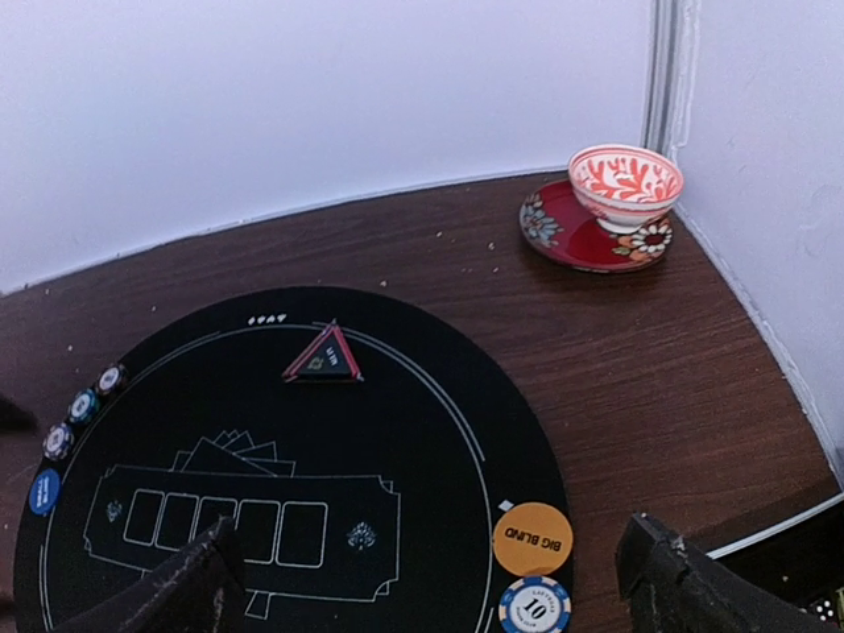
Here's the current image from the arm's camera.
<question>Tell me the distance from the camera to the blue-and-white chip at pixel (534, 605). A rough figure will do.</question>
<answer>0.21 meters.</answer>
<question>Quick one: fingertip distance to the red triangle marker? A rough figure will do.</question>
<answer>0.28 meters.</answer>
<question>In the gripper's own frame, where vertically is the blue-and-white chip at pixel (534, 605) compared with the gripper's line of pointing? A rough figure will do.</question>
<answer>Down by 0.14 meters.</answer>
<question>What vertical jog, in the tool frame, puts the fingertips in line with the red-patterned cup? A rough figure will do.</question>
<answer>Up by 0.04 meters.</answer>
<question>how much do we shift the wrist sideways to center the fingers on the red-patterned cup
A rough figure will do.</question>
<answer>Right by 0.21 meters.</answer>
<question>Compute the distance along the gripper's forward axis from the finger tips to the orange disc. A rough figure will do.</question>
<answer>0.11 meters.</answer>
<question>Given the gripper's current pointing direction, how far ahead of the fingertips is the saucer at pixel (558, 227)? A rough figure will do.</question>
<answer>0.37 meters.</answer>
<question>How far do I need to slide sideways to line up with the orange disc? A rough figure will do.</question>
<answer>Right by 0.06 meters.</answer>
